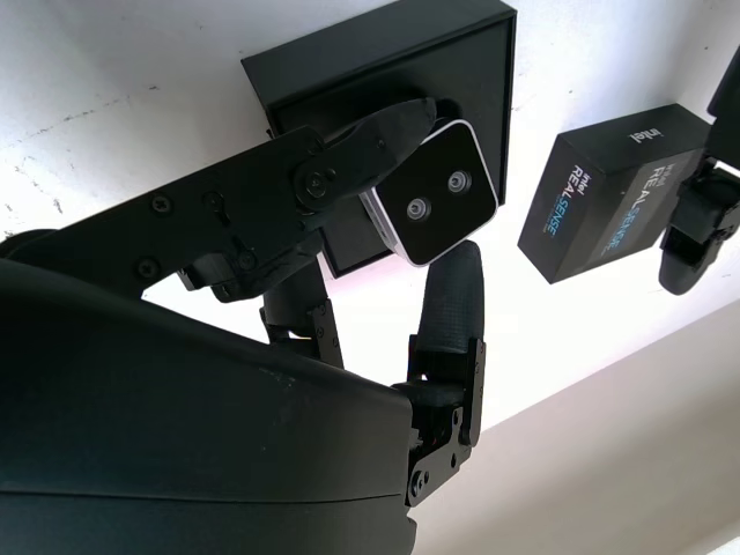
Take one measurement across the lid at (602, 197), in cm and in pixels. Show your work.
Physical size ≈ 10.8 cm
Edge pixels: (558, 281), (650, 110)
Size in pixels = √((650 − 558)² + (281 − 110)²) = 194 px
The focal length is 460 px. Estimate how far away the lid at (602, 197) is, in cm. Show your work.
Distance from the camera = focal length × physical size / size in pixels = 460 × 10.8 / 194 = 25.6 cm
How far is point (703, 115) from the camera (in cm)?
27.4
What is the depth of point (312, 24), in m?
0.158
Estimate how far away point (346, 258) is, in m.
0.195
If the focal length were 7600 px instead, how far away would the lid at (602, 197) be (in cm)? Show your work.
Distance from the camera = focal length × physical size / size in pixels = 7600 × 10.8 / 194 = 423.1 cm
